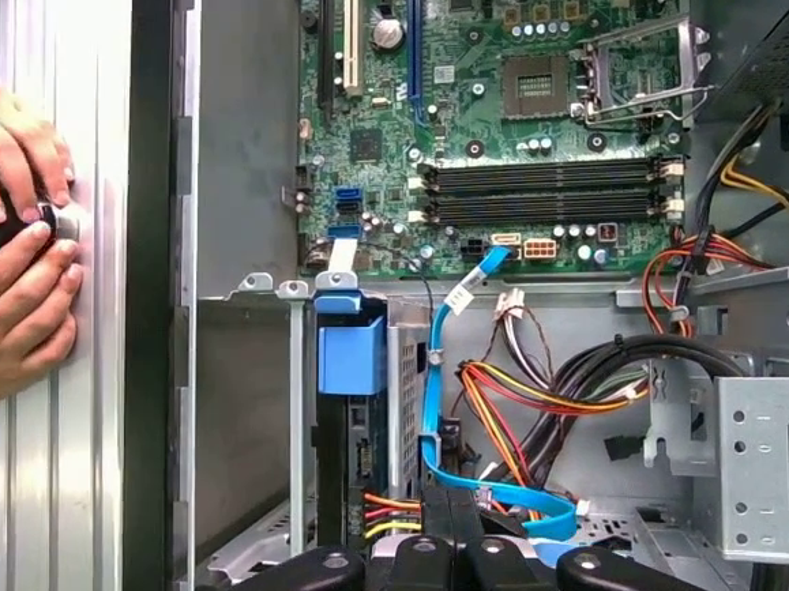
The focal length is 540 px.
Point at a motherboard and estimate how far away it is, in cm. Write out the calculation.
Pixel: (484, 106)
Opposite edges: (300, 122), (682, 122)
Apparent size = 682 - 300 = 382 px
Actual size ~ 24.4 cm
Depth = focal length * actual size / apparent size = 540 * 24.4 / 382 = 34.5 cm
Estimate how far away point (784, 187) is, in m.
0.32
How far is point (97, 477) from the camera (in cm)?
41.3
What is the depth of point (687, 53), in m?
0.30
